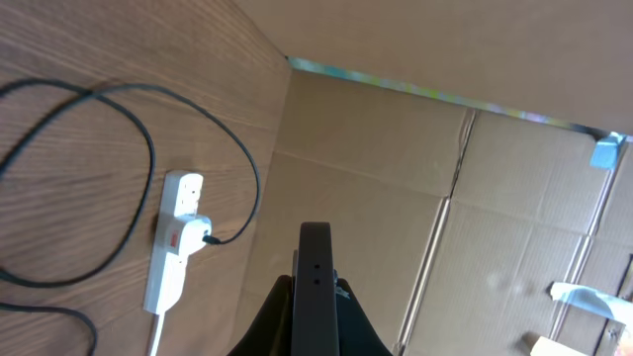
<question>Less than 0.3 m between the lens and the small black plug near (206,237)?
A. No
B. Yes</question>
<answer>A</answer>
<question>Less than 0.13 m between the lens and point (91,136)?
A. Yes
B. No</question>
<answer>B</answer>
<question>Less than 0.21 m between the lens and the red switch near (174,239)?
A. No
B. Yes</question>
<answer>A</answer>
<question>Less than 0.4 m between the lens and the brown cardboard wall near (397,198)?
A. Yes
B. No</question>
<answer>B</answer>
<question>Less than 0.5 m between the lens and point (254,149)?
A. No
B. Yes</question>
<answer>A</answer>
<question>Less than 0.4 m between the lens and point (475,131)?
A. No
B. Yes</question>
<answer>A</answer>
